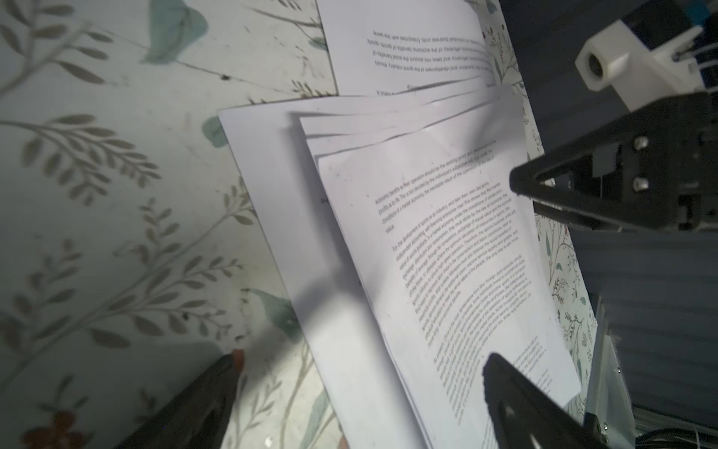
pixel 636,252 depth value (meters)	0.41
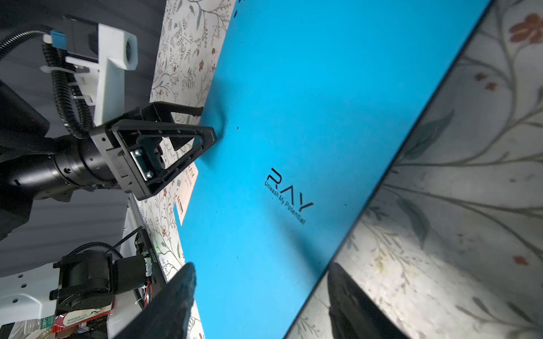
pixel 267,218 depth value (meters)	0.14
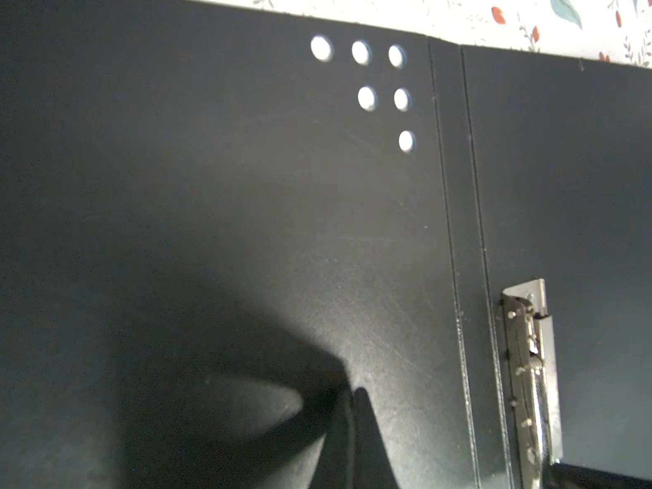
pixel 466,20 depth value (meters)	0.12
